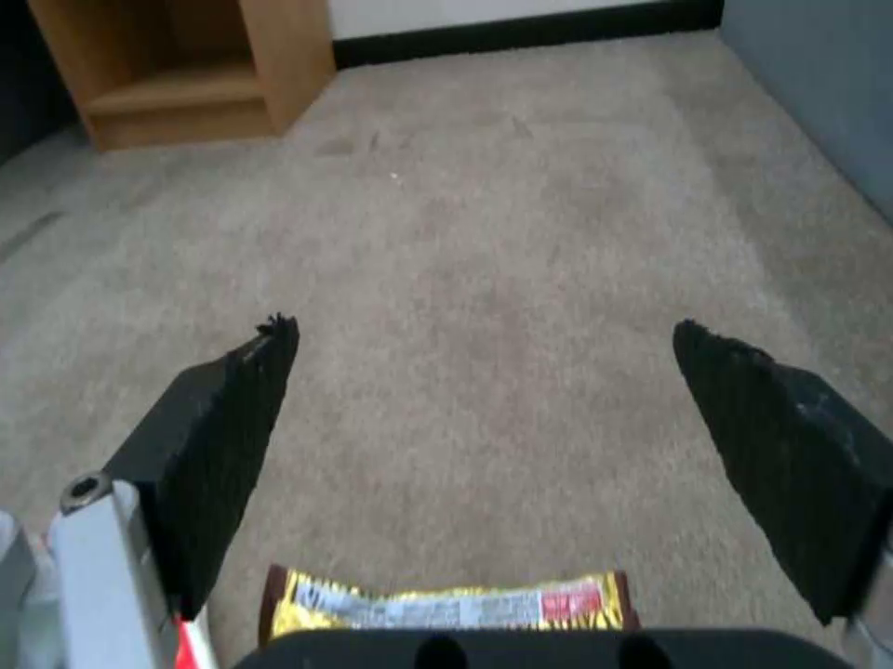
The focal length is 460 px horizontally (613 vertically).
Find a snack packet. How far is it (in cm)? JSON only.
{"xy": [302, 602], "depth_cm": 25.8}
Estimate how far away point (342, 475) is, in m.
0.343
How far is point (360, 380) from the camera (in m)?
0.407
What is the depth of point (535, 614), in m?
0.258
